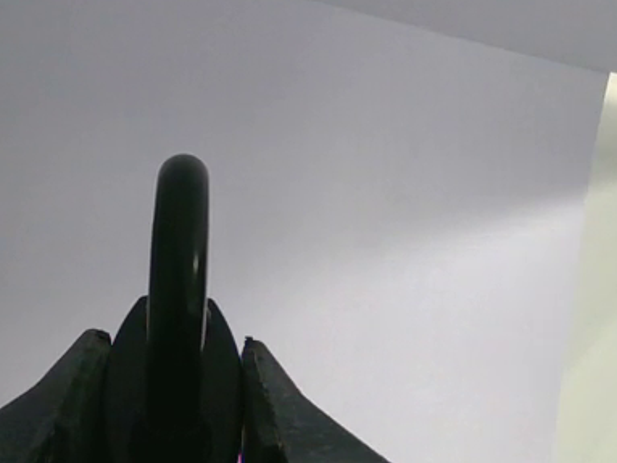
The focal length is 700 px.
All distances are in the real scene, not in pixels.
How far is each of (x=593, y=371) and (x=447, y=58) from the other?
448 millimetres

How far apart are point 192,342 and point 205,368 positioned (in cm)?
1.4

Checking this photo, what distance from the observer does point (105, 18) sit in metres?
0.701

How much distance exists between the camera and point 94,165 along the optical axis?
68.8 cm

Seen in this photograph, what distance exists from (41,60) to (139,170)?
146 mm

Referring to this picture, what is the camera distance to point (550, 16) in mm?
784

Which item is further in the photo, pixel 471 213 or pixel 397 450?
pixel 471 213

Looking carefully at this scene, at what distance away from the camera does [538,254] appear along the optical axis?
2.885ft

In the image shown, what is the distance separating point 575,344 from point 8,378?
2.297 feet

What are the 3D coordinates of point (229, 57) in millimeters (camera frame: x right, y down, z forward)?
(-86, -185, 748)

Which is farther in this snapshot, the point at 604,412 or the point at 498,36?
the point at 604,412

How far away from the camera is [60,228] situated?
0.671m

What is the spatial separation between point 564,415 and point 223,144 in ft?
1.864

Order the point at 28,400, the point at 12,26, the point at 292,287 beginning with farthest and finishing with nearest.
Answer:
the point at 292,287
the point at 12,26
the point at 28,400

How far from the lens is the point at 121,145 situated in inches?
27.52

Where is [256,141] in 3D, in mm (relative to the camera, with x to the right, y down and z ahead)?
(-58, -96, 754)

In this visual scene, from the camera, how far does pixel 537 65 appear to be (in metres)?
0.891

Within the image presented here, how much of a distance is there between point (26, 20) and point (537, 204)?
61.6 centimetres

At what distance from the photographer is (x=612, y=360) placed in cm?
96.1

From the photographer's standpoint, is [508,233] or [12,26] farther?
[508,233]

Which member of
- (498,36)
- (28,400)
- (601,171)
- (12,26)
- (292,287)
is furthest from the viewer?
(601,171)

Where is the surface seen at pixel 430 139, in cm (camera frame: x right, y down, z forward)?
(13.6, -10.4, 83.2)

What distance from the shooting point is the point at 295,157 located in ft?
2.524
